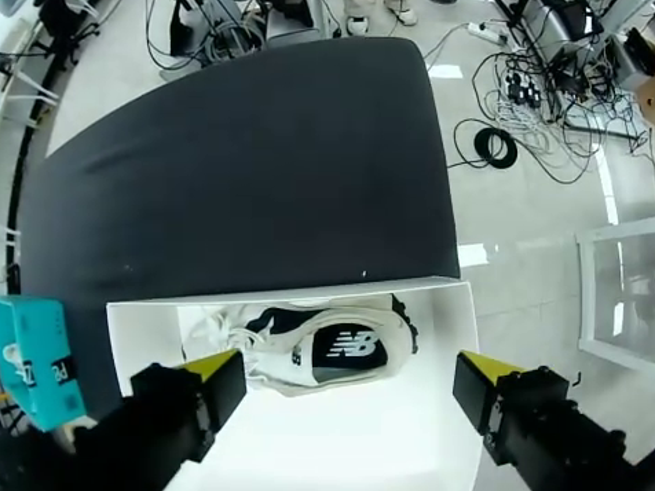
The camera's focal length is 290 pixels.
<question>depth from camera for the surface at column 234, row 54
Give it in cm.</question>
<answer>107.2 cm</answer>
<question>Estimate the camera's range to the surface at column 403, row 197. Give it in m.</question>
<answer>0.357 m</answer>
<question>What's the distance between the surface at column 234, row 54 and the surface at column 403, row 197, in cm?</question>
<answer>121.1 cm</answer>
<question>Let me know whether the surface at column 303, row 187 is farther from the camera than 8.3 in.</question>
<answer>Yes</answer>
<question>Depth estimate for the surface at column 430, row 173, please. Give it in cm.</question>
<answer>35.3 cm</answer>
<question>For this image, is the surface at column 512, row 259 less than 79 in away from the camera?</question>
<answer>Yes</answer>
